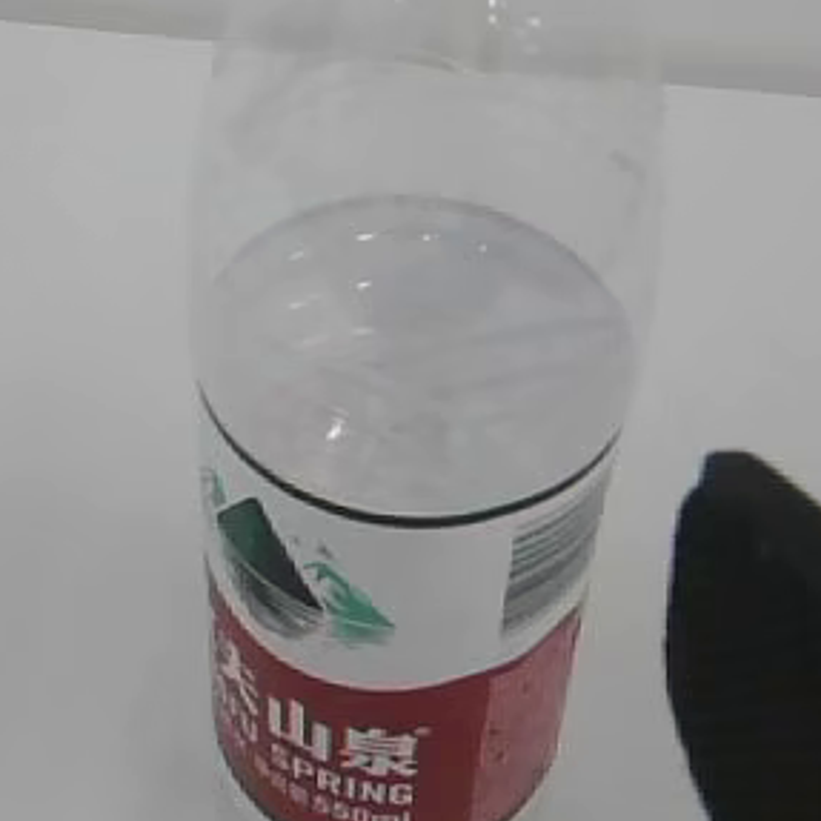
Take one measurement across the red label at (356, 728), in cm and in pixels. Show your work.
Actual size ≈ 5.8 cm
Edge pixels: (214, 717), (556, 744)
Size in the image = √((556 - 214)² + (744 - 717)²) = 343 px
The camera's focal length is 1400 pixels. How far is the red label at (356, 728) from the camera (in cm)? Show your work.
Distance = focal length · actual size / size in the image = 1400 · 5.8 / 343 = 23.7 cm
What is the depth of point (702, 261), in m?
0.410
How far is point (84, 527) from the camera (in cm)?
33.2
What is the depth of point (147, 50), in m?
0.494
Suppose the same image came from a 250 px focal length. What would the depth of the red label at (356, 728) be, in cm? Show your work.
Distance = focal length · actual size / size in the image = 250 · 5.8 / 343 = 4.2 cm
